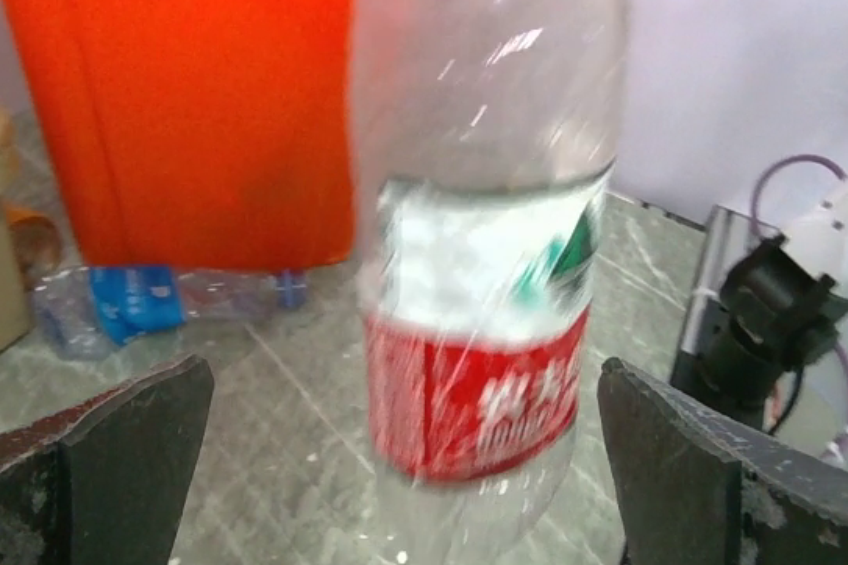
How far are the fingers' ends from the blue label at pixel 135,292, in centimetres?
About 40.6 centimetres
